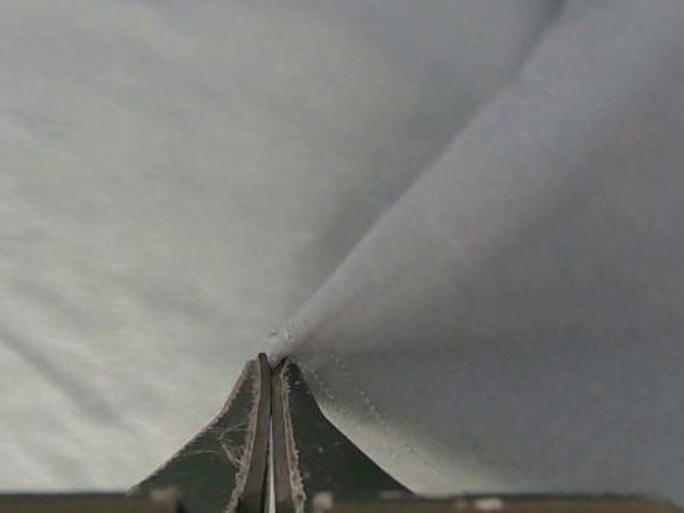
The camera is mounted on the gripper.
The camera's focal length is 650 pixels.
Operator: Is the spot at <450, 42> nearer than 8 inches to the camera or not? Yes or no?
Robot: yes
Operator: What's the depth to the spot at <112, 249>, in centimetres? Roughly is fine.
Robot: Roughly 17 centimetres.
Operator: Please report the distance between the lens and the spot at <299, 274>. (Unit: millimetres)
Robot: Somewhere near 159 millimetres.
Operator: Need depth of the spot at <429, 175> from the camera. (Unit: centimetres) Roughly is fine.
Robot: That's 15 centimetres.
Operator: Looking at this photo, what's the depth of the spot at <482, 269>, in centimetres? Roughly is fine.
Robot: It's 15 centimetres away.
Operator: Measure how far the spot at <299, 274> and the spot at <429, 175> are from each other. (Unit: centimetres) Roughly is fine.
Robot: Roughly 4 centimetres.
